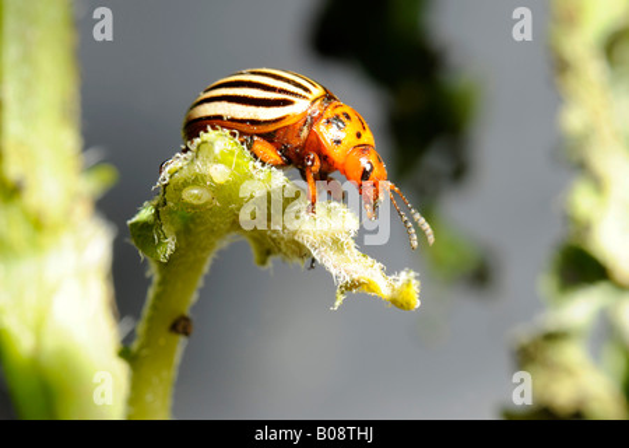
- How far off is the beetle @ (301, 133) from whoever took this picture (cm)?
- 5 centimetres.
